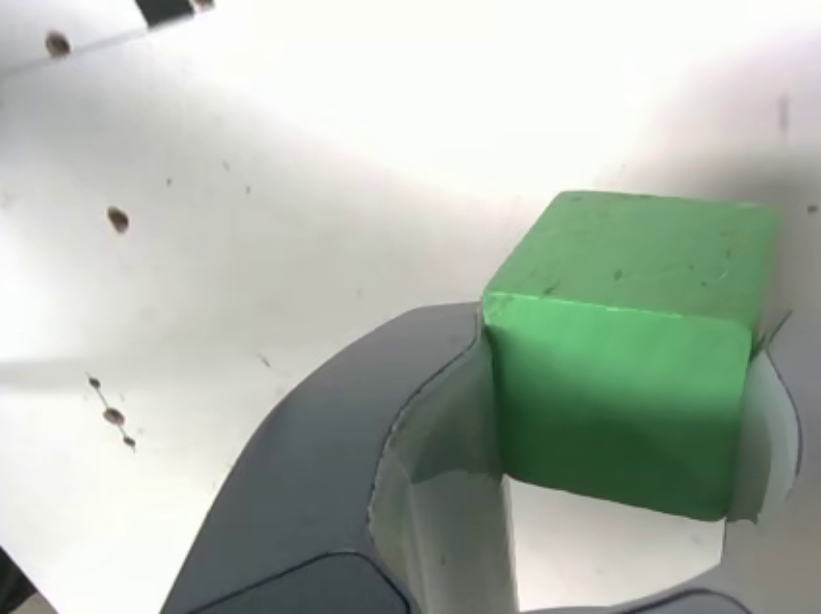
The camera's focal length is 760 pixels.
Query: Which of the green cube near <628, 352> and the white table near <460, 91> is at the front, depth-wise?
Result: the green cube
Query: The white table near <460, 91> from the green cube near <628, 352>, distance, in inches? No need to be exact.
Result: 7in
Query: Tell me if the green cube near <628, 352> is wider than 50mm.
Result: no
